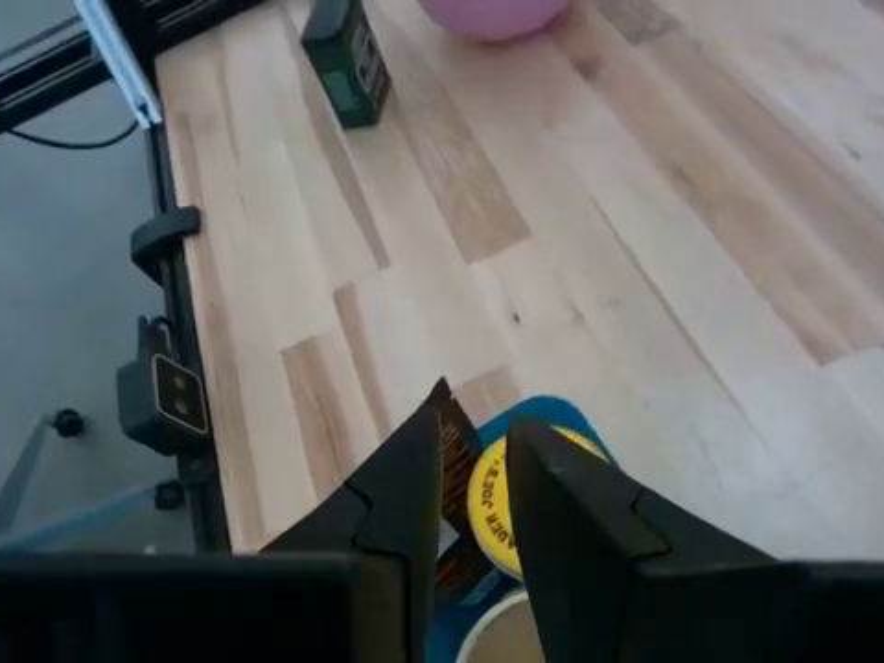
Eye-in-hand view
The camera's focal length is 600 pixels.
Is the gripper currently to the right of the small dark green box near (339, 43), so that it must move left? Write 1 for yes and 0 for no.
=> 1
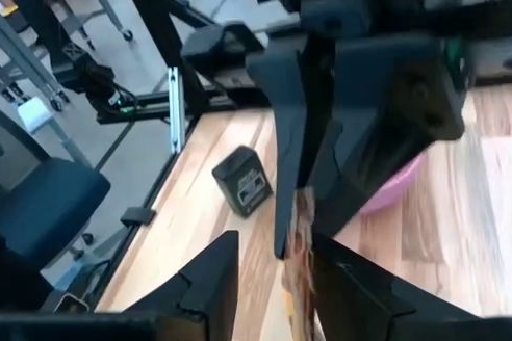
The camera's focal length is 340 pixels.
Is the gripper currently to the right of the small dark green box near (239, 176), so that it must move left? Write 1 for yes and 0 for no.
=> 1
